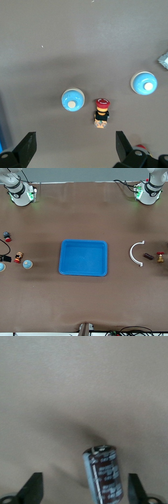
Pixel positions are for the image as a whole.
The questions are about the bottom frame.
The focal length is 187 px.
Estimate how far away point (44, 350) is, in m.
0.173
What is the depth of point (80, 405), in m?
0.178
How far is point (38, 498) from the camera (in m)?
0.147
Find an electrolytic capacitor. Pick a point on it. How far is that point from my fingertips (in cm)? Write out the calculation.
Where the fingertips would meet: at (85, 487), depth ≈ 16.4 cm
Electrolytic capacitor: at (103, 475), depth ≈ 15.8 cm
Ahead = object depth − fingertip depth = 15.8 − 16.4 = -0.6 cm
Right of the fingertips ≈ 1.6 cm
Down from the fingertips ≈ -1.2 cm
Total distance = √(ahead² + right² + down²) = √((-0.6)² + 1.6² + (-1.2)²) = 2.1 cm
